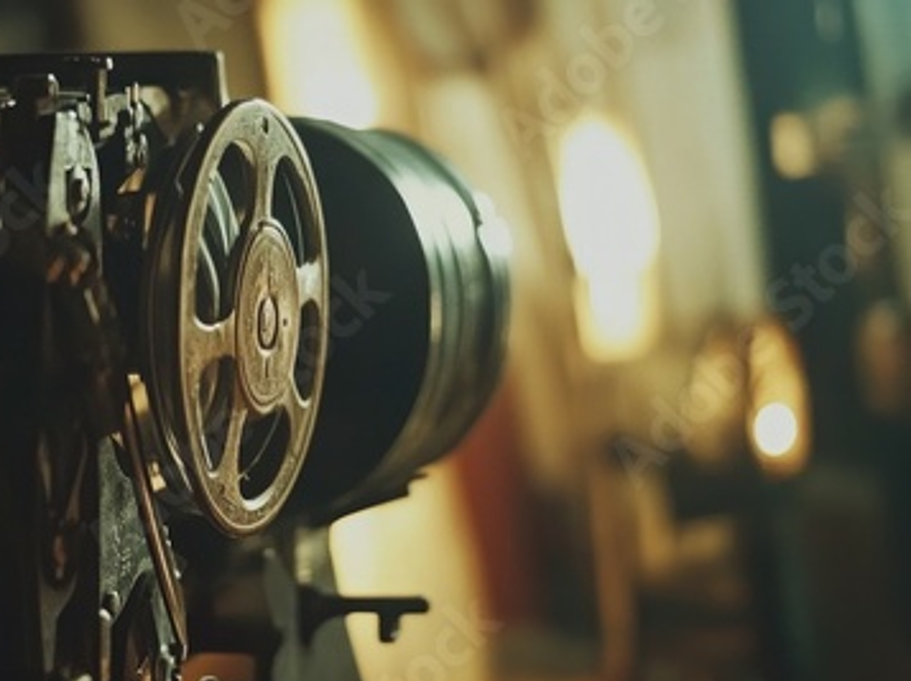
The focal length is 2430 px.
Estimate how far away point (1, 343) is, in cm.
90.2
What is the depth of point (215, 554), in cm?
115.0
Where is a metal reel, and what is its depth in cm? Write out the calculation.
Pixel: (236, 320)
Edge pixels: (230, 534), (251, 100)
Span in pixels = √((251 - 230)² + (534 - 100)²) = 435 px
Real span ≈ 17.5 cm
Distance from the camera = focal length × real span / span in pixels = 2430 × 17.5 / 435 = 97.8 cm
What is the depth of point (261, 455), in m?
1.04
